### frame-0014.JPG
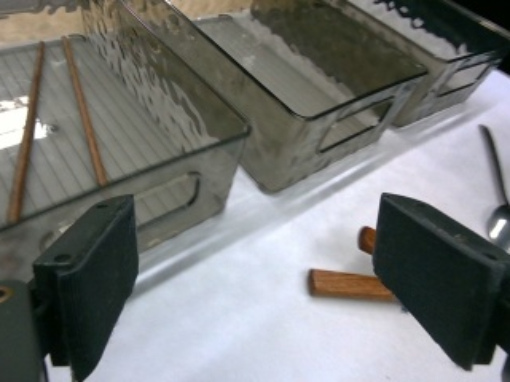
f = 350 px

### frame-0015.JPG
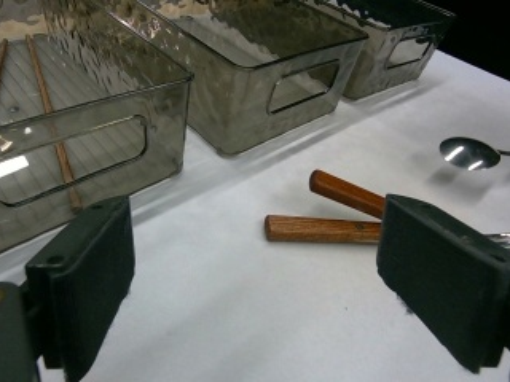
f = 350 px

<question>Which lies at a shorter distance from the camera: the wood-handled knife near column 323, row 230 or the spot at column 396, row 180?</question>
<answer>wood-handled knife near column 323, row 230</answer>
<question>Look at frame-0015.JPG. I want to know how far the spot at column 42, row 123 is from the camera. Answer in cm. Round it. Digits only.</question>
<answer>15</answer>
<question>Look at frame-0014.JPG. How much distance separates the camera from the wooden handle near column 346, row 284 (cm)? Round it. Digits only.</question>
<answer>22</answer>
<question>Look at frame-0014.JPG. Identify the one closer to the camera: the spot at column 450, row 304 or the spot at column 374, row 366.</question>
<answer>spot at column 450, row 304</answer>
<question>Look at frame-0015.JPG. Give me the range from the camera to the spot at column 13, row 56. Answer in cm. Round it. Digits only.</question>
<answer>31</answer>
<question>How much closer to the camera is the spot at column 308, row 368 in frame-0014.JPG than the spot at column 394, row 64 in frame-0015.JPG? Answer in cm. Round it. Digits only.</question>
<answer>19</answer>
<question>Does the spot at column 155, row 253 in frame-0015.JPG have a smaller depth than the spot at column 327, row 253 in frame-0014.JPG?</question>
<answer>yes</answer>
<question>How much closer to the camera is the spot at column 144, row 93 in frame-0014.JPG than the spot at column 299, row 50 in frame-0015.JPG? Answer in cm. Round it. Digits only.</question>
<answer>8</answer>
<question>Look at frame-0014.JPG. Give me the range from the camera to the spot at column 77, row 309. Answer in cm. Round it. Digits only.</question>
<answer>6</answer>
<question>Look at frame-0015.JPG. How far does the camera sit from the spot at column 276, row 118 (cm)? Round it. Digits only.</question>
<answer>28</answer>
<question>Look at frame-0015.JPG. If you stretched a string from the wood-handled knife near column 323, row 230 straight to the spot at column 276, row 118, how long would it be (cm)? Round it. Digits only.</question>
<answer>10</answer>
